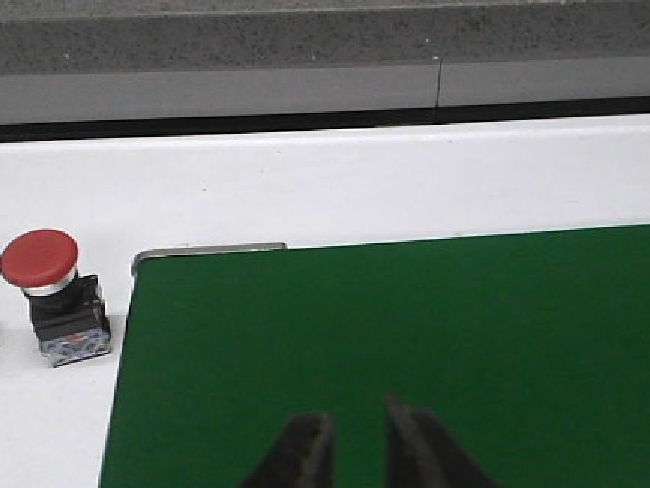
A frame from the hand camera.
The width of the red button near (39,259) is 3.7 centimeters.
From the lens, the red button near (39,259) is about 37.4 centimeters away.
